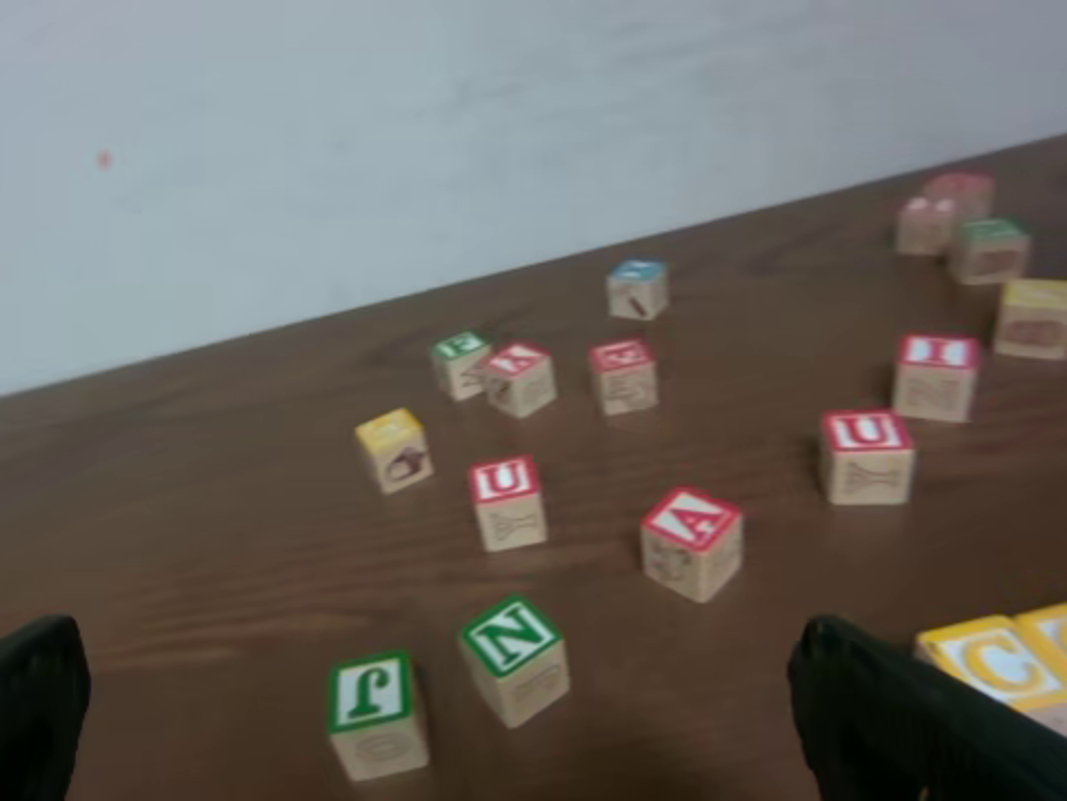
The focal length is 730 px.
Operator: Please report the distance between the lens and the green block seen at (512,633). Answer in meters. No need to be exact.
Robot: Around 0.26 m.
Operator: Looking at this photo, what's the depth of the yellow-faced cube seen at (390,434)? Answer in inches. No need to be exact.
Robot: Around 15 in.
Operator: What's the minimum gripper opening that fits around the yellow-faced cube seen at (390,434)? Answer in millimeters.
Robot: Around 32 mm.
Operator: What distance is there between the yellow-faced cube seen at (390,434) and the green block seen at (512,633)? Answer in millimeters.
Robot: Around 153 mm.
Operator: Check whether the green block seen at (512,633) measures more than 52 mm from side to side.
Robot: No.
